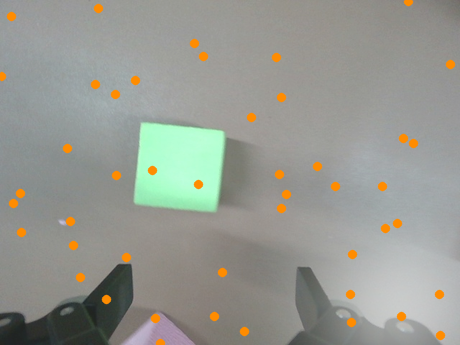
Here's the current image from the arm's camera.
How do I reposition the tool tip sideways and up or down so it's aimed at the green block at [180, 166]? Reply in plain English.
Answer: Slide 0.027 m to the left and 0.066 m up.
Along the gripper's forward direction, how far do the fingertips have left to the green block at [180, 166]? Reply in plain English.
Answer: Looks like 0.040 m.
